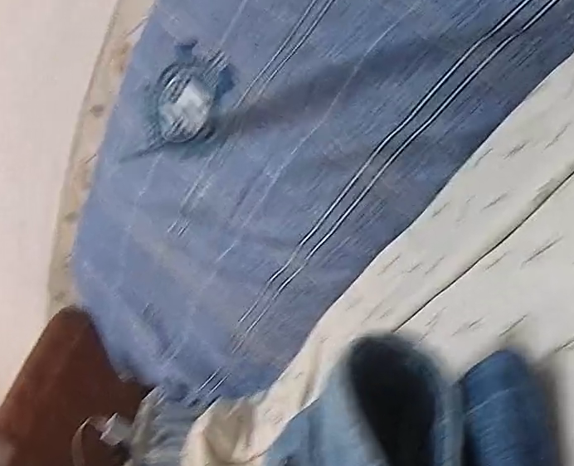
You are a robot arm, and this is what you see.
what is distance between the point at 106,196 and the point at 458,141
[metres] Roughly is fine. 0.53 metres
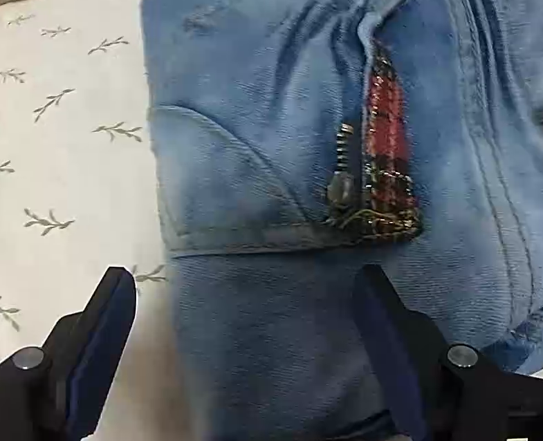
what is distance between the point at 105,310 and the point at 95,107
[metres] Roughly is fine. 0.14 metres
